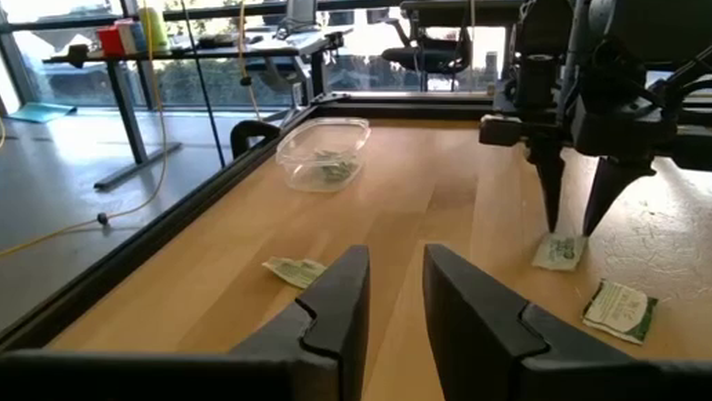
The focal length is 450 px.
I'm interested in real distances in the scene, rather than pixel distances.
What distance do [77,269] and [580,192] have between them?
1.952 meters

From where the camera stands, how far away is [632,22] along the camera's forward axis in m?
0.280

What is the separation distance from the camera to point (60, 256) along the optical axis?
191.0 cm

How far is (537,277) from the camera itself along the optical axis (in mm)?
361

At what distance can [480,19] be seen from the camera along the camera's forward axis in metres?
1.123

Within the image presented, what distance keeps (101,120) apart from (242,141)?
3.692m

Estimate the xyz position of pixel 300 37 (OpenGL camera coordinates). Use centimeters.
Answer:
(-29.1, 84.2, -227.5)

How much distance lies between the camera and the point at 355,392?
0.237 feet

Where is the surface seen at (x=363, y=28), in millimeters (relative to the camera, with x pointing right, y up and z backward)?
(49, 1168, -2987)

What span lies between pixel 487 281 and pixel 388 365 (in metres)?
0.226

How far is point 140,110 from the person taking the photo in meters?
3.585

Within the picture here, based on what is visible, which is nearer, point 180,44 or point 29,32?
point 180,44

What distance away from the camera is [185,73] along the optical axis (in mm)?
3356

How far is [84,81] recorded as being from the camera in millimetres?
3696

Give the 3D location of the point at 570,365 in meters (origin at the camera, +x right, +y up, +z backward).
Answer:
(0.023, -0.018, -0.050)

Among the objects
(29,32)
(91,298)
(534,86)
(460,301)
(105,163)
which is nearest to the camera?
(460,301)

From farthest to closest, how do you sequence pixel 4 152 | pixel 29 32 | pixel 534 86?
pixel 29 32, pixel 4 152, pixel 534 86

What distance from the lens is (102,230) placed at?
209.3 centimetres

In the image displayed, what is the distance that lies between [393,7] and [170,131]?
6.182ft

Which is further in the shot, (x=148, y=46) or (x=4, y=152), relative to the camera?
(x=4, y=152)

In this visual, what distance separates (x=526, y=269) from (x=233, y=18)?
10.624 feet

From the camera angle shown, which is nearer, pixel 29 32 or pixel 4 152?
pixel 4 152

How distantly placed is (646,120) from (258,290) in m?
0.312
